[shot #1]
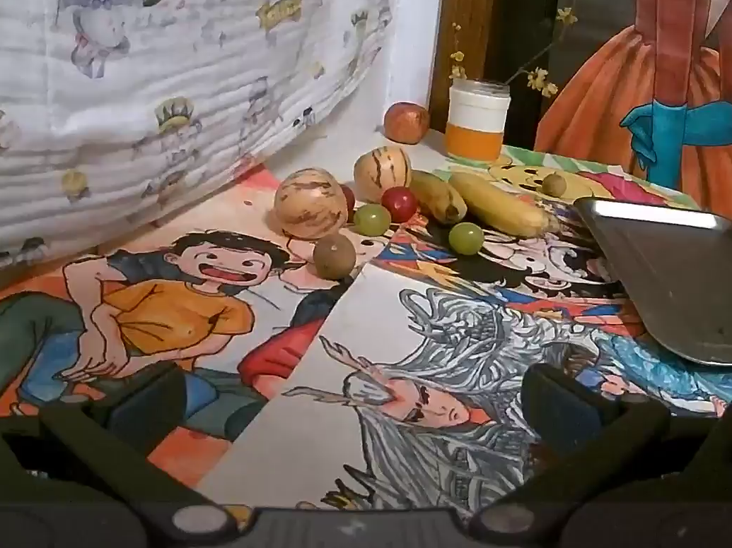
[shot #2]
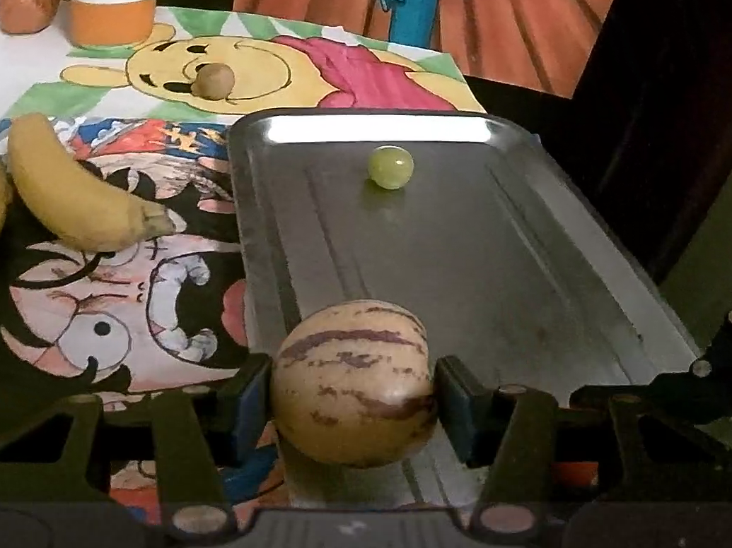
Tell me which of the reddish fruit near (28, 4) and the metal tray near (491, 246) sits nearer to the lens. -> the metal tray
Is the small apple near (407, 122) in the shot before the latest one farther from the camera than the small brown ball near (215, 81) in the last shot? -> yes
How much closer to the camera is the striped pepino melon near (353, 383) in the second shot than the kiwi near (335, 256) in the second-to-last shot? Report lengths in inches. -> 7.6 in
